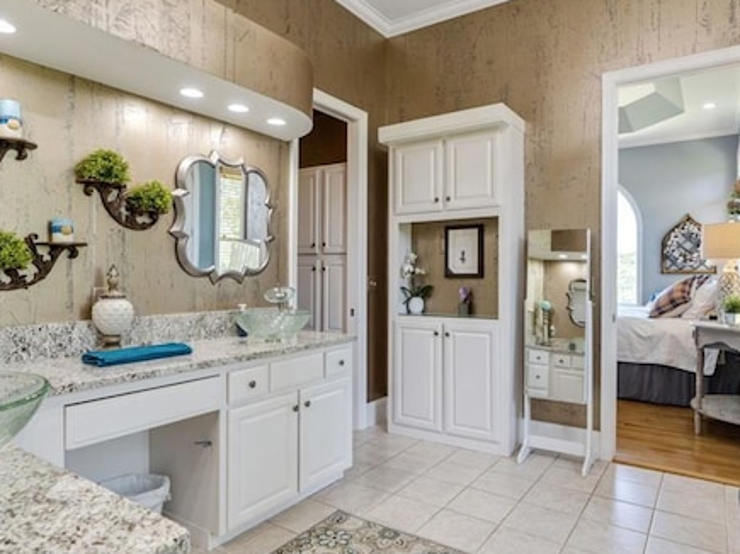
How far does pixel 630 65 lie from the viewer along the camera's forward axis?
128 inches

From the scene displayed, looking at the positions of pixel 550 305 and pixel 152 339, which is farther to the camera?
pixel 550 305

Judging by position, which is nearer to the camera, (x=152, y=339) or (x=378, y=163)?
(x=152, y=339)

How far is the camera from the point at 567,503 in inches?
106

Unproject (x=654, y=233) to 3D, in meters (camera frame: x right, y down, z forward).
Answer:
(3.87, -0.59, 6.75)

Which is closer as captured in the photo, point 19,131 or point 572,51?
point 19,131

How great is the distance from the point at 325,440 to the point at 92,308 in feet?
4.46

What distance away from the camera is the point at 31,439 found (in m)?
1.63

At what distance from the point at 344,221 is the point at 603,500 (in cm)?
264

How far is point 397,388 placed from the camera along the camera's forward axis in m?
3.81

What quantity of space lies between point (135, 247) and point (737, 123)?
22.3 feet

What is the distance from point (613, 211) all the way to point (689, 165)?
425 centimetres

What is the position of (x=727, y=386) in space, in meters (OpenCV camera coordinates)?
(3.01, 0.92, 4.18)

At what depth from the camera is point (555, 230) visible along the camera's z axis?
3.40 metres

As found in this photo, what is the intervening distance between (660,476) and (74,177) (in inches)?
142

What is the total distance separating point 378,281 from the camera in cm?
416

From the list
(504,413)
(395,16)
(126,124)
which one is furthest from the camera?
(395,16)

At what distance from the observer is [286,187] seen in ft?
11.0

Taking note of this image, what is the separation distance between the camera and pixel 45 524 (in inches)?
30.1

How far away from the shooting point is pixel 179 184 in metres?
2.68

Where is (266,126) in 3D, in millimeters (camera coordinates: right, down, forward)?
(-629, -917, 3044)

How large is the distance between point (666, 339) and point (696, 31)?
8.39 feet

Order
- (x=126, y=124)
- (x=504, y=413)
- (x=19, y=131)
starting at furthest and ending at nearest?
(x=504, y=413) → (x=126, y=124) → (x=19, y=131)
